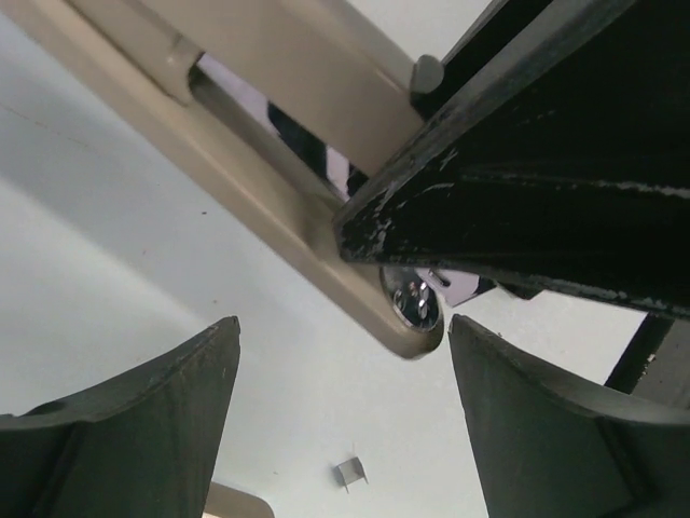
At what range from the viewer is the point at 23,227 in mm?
183

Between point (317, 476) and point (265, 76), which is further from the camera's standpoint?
point (317, 476)

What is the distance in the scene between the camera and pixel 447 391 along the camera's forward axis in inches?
10.21

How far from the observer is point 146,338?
0.203m

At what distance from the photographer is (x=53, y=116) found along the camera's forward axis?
182 millimetres

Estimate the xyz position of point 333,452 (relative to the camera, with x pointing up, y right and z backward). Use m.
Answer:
(-0.110, -0.008, -0.240)

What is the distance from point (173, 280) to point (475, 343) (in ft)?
0.485

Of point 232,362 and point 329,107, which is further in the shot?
point 232,362

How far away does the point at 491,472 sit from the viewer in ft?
0.357

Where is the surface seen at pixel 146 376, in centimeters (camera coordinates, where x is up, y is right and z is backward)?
(-2.6, -4.5, -9.3)

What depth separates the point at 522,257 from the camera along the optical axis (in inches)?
3.31

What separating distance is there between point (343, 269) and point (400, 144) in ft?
0.117

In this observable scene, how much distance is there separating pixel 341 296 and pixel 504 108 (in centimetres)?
6.1

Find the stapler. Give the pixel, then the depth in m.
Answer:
(292, 216), 0.103 m

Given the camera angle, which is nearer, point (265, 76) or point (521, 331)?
point (265, 76)

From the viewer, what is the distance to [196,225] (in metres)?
0.205

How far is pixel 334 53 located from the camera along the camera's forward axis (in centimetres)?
7.8
